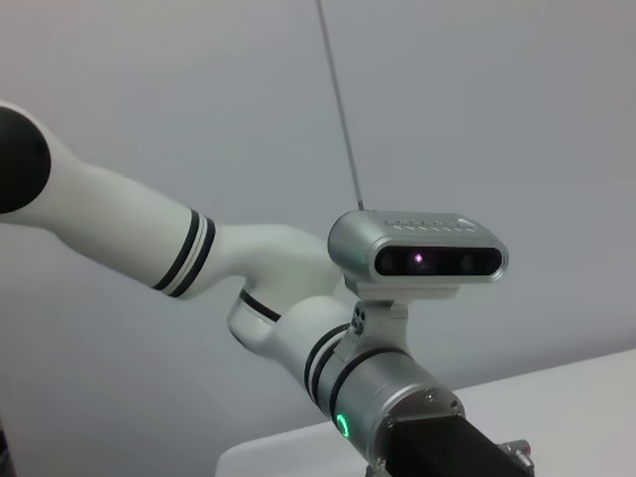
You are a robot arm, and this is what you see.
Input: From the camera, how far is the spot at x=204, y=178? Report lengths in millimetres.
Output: 791
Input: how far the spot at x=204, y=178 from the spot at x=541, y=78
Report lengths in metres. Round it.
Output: 0.35
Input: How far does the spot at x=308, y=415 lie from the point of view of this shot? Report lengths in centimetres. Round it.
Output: 84
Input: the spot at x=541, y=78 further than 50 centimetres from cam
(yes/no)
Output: Yes
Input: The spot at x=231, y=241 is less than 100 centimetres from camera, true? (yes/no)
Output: Yes
